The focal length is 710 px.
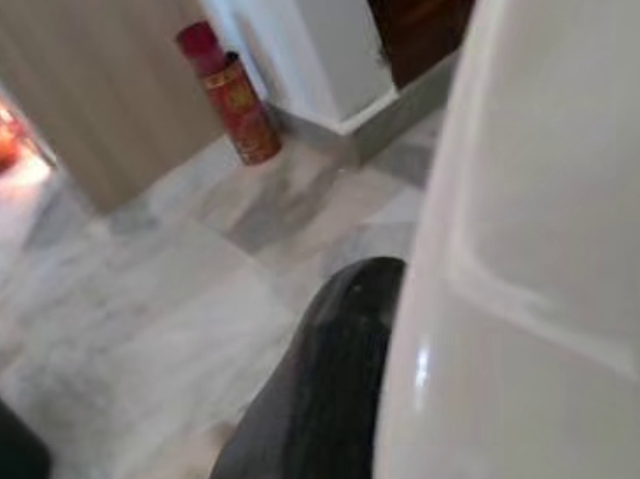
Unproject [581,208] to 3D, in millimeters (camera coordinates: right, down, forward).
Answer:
(24, -3, 63)

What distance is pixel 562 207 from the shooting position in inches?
2.52

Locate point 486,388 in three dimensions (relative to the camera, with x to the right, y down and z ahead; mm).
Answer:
(16, 14, 66)

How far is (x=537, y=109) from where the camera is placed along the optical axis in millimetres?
67

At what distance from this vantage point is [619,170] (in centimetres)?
6.2

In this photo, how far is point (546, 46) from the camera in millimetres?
67

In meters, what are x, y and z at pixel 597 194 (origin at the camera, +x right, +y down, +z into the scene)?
(0.025, -0.004, 0.063)

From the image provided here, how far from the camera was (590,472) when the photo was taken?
0.062m

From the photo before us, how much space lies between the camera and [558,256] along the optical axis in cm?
6.4

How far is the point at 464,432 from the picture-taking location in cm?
6.6

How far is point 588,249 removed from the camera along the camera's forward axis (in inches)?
2.47

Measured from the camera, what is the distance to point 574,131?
64mm
